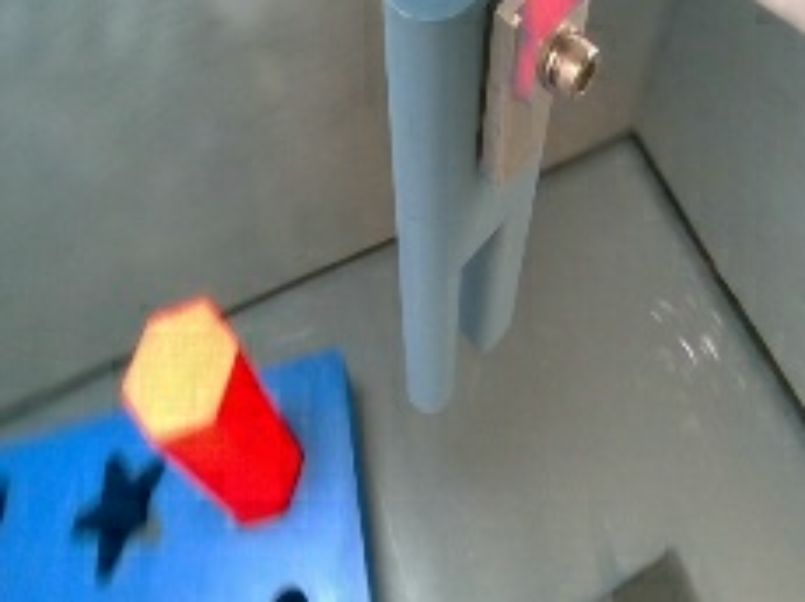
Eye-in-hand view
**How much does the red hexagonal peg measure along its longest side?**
That's around 9.9cm.

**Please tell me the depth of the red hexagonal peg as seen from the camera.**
It's about 19.3cm away.

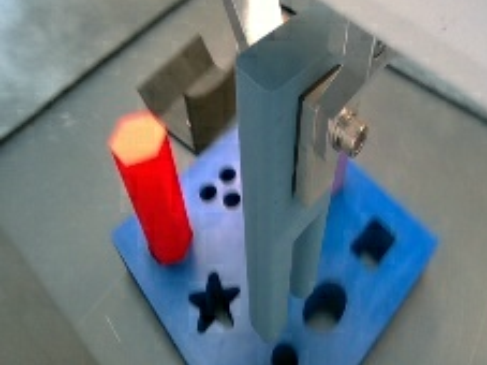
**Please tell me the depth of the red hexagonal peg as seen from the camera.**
It's about 23.9cm away.

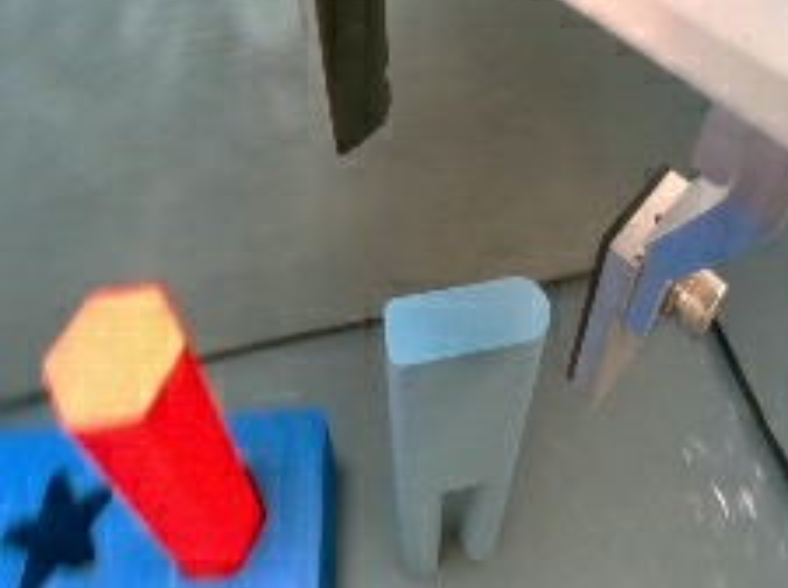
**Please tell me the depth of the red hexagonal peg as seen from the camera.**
It's about 15.8cm away.

